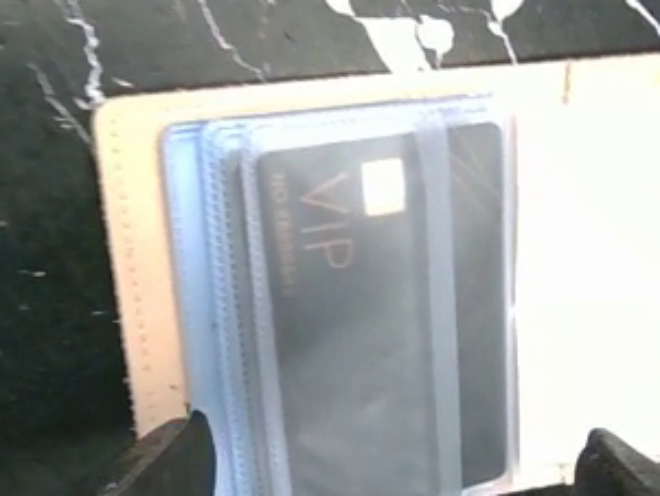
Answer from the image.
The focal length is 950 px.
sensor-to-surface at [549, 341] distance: 22 cm
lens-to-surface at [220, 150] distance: 19 cm
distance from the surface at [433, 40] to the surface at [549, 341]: 7 cm
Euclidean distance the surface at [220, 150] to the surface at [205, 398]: 5 cm
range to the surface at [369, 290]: 20 cm
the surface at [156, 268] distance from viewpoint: 19 cm
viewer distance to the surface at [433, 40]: 20 cm
